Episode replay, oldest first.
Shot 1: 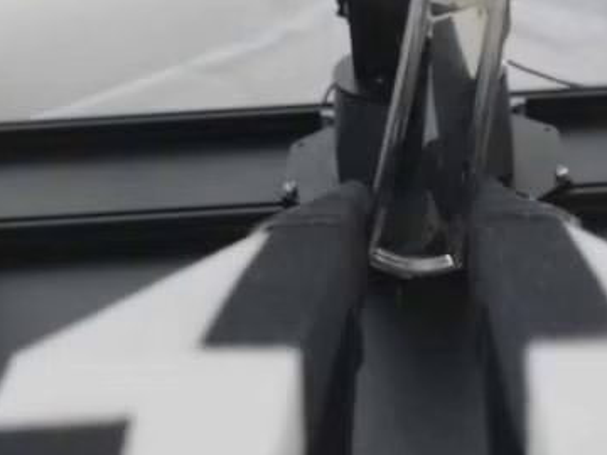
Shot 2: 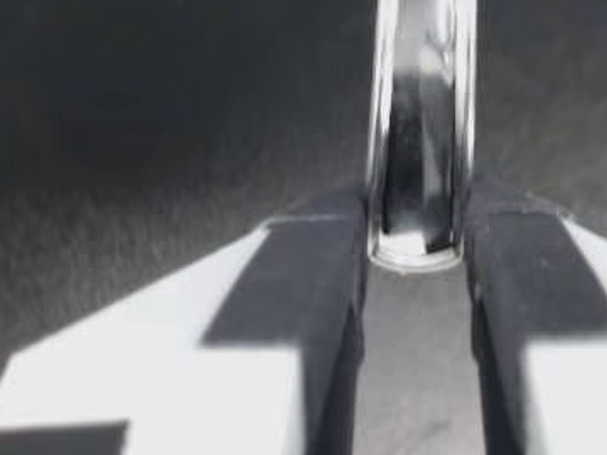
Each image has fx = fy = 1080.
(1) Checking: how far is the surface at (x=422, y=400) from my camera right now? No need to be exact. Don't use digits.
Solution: twenty-seven centimetres
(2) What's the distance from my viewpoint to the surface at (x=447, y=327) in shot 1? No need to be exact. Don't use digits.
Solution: sixty-two centimetres
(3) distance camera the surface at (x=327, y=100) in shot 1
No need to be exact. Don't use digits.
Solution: ninety-two centimetres
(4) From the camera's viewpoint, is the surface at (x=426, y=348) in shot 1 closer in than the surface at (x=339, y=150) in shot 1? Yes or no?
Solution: yes
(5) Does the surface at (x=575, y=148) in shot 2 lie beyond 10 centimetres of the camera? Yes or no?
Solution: yes
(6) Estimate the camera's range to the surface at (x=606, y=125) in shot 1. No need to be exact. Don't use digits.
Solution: eighty-two centimetres
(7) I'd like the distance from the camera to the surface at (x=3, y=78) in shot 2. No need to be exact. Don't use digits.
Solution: twenty-five centimetres
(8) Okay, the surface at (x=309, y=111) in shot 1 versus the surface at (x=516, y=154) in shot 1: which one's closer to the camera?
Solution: the surface at (x=516, y=154) in shot 1
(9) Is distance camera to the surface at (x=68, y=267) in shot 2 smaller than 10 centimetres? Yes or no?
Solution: no
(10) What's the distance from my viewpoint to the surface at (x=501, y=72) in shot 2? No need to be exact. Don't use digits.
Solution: twenty-seven centimetres
